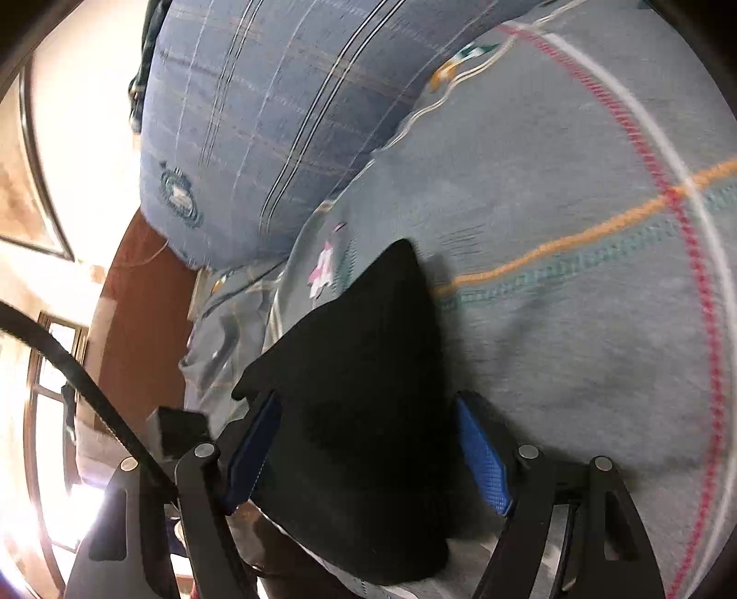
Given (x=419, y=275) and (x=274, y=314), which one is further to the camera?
(x=274, y=314)

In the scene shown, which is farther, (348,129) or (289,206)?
(289,206)

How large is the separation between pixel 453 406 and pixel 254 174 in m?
0.454

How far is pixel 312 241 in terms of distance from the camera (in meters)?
0.412

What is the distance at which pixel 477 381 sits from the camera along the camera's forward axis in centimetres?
10.6

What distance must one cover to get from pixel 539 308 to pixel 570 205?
0.043 m

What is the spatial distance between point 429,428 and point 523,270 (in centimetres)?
7.6

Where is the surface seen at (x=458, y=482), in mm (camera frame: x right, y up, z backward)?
(40, -70, -102)

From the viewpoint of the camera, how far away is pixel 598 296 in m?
0.069

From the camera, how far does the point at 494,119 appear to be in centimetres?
12.6

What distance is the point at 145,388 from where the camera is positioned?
60.4 cm

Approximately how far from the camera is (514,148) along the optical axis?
0.358 ft

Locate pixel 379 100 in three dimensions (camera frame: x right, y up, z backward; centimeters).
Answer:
(1.8, 26.3, -27.2)

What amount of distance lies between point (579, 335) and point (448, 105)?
0.684 feet

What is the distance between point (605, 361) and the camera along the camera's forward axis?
2.53 inches

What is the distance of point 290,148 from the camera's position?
1.145ft
